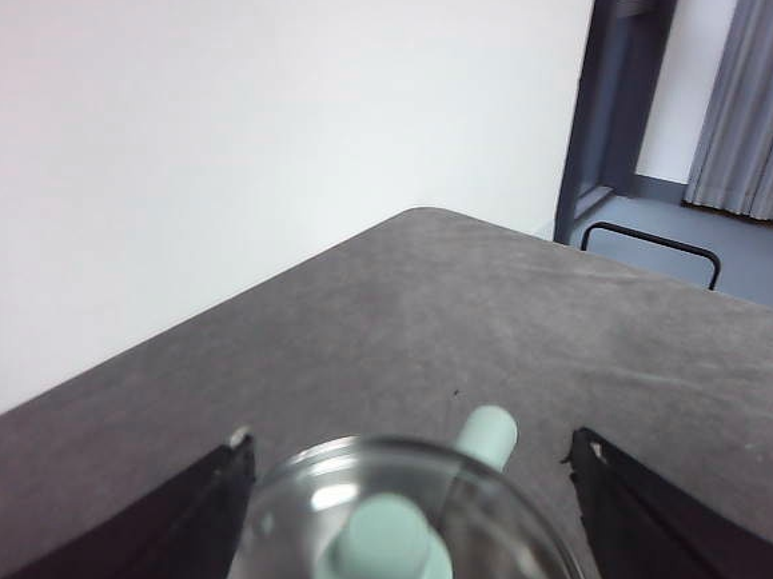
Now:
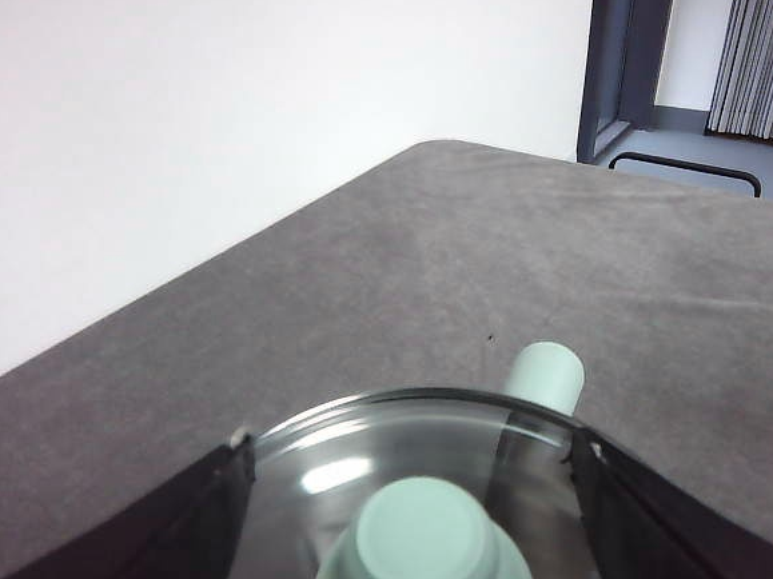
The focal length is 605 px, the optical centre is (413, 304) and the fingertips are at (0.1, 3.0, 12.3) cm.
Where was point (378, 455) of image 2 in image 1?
[362, 487]
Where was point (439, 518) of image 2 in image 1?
[401, 524]
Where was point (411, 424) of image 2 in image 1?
[387, 467]
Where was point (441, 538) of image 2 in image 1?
[401, 535]
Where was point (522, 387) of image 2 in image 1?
[469, 443]
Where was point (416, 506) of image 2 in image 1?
[388, 513]
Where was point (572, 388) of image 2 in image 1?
[506, 448]
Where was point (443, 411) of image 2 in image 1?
[410, 459]
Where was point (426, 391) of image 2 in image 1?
[399, 439]
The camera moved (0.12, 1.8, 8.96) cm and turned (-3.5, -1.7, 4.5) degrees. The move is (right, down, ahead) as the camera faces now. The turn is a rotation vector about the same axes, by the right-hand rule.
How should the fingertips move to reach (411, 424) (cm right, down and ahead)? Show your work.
Same point in image 1: (387, 467)
Lens distortion: small
With the camera's turn undone = (387, 467) rotated by (3.5, 1.7, -4.5) degrees = (416, 429)
Shift in x = 416 - 411 = 5 px, too small to triangulate
Estimated depth ≈ 20.3 cm
Right of the camera = (x - centre x) × depth / focal length = (411 - 413) × 20.3 / 605 = -0.1 cm
Down from the camera = (y - centre y) × depth / focal length = (424 - 304) × 20.3 / 605 = 4.0 cm
From the fingertips = (right, down, depth) - fingertips = (-0.1, 4.0, 20.3) - (0.1, 3.0, 12.3) = (-0.2, 1.0, 8.0) cm
Between the fingers? no
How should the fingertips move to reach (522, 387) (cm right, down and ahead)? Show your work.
Same point in image 1: (469, 443)
Lens distortion: small
With the camera's turn undone = (469, 443) rotated by (3.5, 1.7, -4.5) degrees = (496, 400)
Shift in x = 496 - 522 = -26 px
Pixels from centre = 496 - 413 = 83 px
Depth = (focal length × move right - pixels from centre × move ahead) / shift = (605 × 0.12 - 83 × 8.96) / (-26) = (72.6 - 743.68) / (-26) = -671.08 / (-26) = 25.8 cm
Right of the camera = (x - centre x) × depth / focal length = (522 - 413) × 25.8 / 605 = 4.6 cm
Down from the camera = (y - centre y) × depth / focal length = (387 - 304) × 25.8 / 605 = 3.5 cm
From the fingertips = (right, down, depth) - fingertips = (4.6, 3.5, 25.8) - (0.1, 3.0, 12.3) = (4.5, 0.5, 13.5) cm
Between the fingers? no
